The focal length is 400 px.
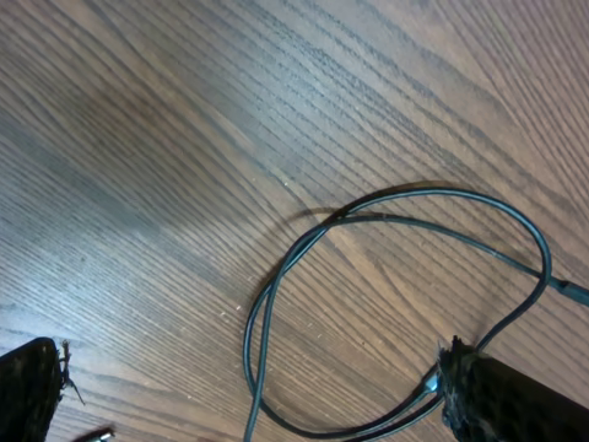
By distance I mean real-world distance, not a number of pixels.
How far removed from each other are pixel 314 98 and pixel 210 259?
0.112 m

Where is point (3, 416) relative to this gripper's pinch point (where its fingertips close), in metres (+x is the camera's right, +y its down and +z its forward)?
(-0.047, 0.004, -0.023)

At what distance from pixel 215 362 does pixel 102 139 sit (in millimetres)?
164

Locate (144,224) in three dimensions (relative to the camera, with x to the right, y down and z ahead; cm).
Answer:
(-8.7, 0.2, 22.3)

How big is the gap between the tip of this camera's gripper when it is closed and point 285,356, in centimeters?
20.1

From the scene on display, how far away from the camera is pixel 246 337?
261mm

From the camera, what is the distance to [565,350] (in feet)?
1.176

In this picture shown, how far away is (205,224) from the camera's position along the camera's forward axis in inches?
9.16

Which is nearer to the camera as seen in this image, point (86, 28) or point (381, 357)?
point (86, 28)

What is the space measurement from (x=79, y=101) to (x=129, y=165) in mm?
40

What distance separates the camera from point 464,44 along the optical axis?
0.766 ft

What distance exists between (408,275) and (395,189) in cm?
6.6

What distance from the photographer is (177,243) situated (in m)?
0.233

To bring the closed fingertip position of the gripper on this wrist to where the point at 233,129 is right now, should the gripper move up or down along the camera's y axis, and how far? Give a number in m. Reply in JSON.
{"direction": "up", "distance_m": 0.084}

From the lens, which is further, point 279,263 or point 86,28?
point 279,263

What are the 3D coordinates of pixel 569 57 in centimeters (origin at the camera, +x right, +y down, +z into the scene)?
(16.5, -9.9, 25.4)

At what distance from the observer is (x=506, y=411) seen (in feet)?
0.257

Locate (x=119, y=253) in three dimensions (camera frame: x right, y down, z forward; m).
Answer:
(-0.103, 0.019, 0.226)

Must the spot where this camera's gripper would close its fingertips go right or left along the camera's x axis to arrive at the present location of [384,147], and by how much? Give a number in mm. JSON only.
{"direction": "right", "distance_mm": 63}

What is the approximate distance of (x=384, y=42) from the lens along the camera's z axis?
0.221m

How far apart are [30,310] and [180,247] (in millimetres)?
98

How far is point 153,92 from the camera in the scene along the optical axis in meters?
0.199

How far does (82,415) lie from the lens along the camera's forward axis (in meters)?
0.262

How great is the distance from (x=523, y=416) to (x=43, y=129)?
220mm

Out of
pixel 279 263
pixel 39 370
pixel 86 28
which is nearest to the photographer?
pixel 39 370

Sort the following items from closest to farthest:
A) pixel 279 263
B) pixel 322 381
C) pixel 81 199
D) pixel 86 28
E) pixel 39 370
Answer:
pixel 39 370 < pixel 86 28 < pixel 81 199 < pixel 279 263 < pixel 322 381

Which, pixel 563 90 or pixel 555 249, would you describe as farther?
pixel 555 249
